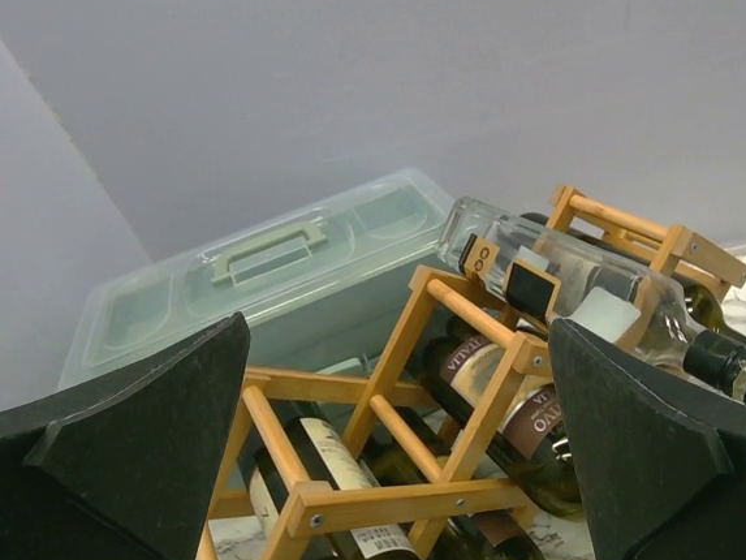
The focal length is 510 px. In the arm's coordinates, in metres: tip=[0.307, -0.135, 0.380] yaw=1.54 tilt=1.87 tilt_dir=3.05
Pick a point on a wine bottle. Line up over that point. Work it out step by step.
Wine bottle: pixel (487, 539)
Spot straight below the gripper: below the picture
Offset right in the picture ≈ 0.001 m
Offset up in the picture ≈ 0.072 m
Picture right, in the arm's axes = (cos(yaw), sin(yaw)) = (cos(1.54), sin(1.54)) = (0.031, 1.000)
Picture up, in the arm's axes = (-sin(yaw), cos(yaw)) = (-1.000, 0.031)
Move = offset right × picture right + offset up × picture up = 0.001 × (0.031, 1.000) + 0.072 × (-1.000, 0.031) = (-0.072, 0.003) m
New position = tip + move = (0.307, -0.135) + (-0.072, 0.003) = (0.235, -0.132) m
Distance to move = √((-0.072)² + 0.003²) = 0.072 m
Lined up already (within 0.02 m)? 0.072 ≥ 0.02, so no
